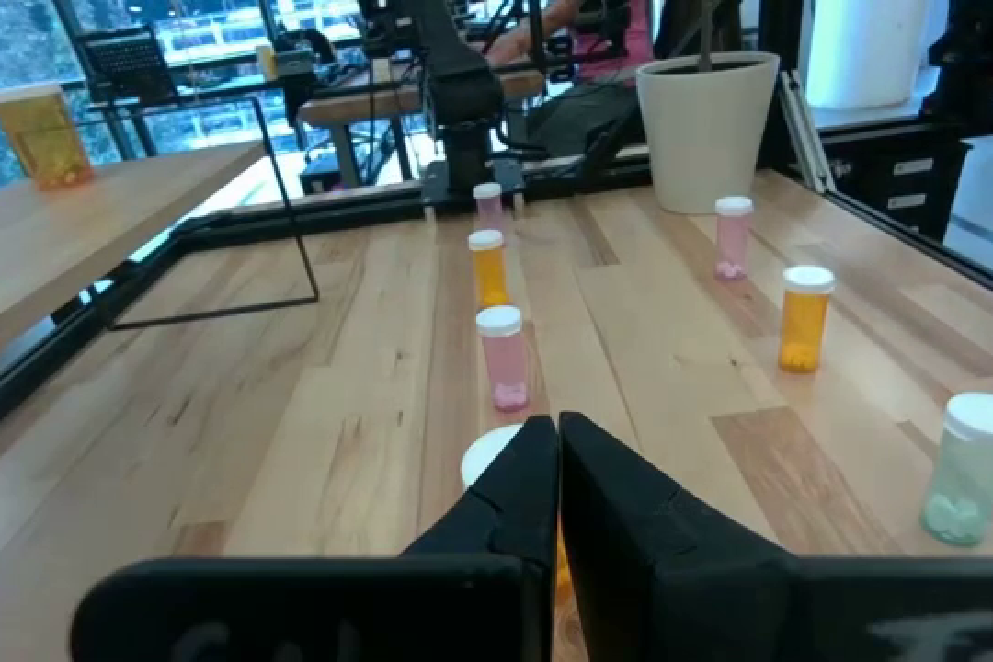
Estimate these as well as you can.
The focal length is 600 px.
Input: How far does the hand need to go straight ahead to be even with the white cap at pixel <988, 416>?
Output: 10.4 cm
Input: Is the white cap at pixel <988, 416> to the gripper's left or to its right?
Output: right
